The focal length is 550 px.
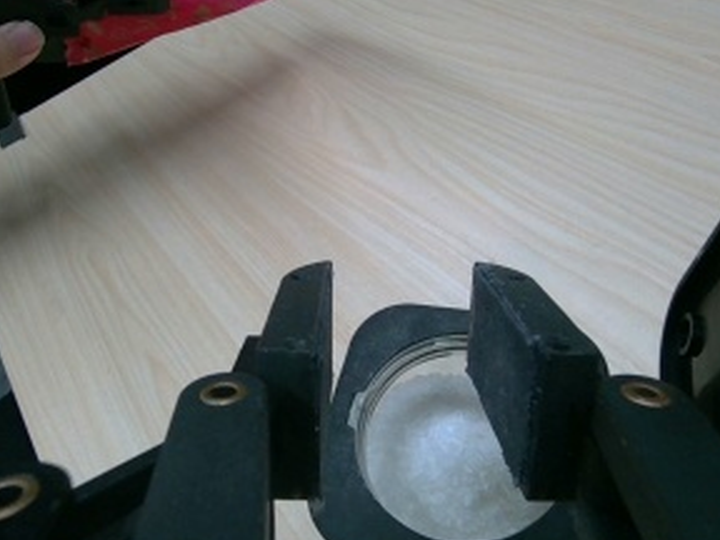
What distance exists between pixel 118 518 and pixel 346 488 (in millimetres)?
84

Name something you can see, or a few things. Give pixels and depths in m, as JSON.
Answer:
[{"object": "bag", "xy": [191, 6], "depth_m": 0.337}, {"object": "jar", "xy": [441, 456], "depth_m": 0.162}]

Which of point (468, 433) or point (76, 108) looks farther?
point (76, 108)

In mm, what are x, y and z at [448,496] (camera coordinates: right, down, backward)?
(25, 65, -155)

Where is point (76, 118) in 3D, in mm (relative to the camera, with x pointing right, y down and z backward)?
(-229, -122, -435)

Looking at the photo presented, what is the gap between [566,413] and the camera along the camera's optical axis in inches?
2.96

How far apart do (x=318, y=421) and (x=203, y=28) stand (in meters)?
0.487

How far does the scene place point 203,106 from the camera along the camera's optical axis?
0.408m

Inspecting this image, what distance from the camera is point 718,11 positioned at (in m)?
0.351

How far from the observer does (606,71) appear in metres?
0.339

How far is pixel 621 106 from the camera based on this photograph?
318 millimetres

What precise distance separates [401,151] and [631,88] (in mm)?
142

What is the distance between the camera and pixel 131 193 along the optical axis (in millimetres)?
364

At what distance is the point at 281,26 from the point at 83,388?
329 millimetres

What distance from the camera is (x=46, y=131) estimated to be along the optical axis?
0.434 metres

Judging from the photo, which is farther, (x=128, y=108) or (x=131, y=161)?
(x=128, y=108)

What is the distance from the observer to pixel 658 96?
316mm

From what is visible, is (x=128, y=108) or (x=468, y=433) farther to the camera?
(x=128, y=108)
